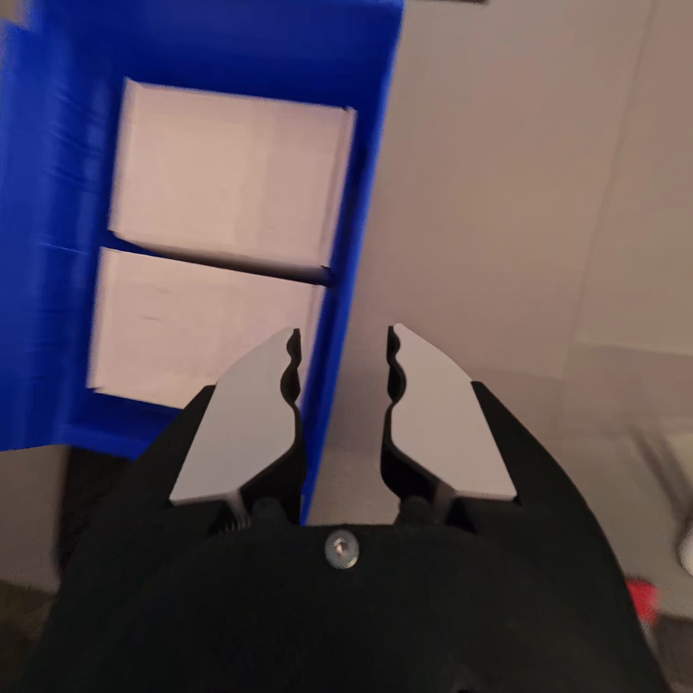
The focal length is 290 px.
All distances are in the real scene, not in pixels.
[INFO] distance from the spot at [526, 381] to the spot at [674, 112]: 9 inches
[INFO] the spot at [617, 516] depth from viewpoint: 11 inches
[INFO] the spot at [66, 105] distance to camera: 7 inches
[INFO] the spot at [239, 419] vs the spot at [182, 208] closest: the spot at [239, 419]
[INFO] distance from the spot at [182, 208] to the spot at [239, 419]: 7 inches
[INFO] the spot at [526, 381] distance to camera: 10 inches
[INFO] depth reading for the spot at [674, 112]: 9 inches
